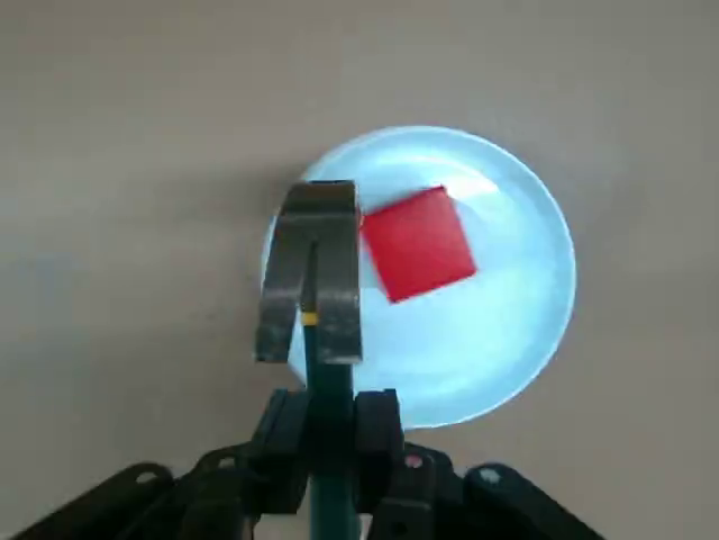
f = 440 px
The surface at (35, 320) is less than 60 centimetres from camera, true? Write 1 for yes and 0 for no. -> 1
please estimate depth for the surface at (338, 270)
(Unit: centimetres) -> ~11.0 centimetres
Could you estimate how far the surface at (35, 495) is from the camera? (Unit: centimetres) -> ~33.2 centimetres
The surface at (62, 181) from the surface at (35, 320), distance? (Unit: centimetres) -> ~10.1 centimetres
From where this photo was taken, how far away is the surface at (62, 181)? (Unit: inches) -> ~11.1 inches
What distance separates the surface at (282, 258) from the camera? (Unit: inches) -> ~4.4 inches
